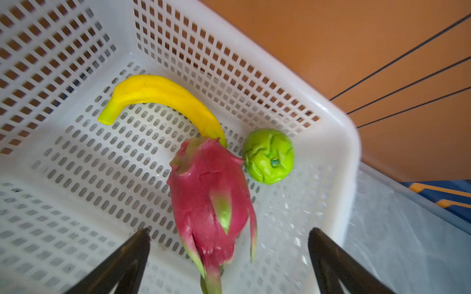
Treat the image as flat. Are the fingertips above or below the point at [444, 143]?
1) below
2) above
1
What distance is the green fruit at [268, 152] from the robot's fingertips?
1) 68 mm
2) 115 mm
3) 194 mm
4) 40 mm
2
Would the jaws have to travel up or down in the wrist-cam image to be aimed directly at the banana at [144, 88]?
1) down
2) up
2
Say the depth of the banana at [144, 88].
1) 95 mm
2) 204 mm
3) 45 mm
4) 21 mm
2
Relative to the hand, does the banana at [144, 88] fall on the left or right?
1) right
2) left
2
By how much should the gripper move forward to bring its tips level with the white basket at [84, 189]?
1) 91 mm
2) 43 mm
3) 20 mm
1
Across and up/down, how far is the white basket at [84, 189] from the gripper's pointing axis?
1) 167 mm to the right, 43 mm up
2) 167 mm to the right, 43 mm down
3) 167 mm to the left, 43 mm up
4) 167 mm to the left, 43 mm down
4
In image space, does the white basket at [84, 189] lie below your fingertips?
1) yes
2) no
2
